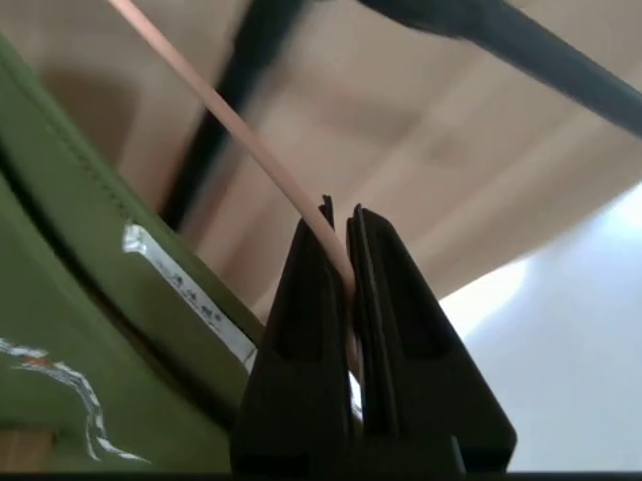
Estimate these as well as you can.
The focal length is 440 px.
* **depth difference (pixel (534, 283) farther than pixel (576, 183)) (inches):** 4.4
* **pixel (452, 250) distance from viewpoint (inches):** 34.3
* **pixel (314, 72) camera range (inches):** 19.5
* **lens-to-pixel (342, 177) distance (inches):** 27.3
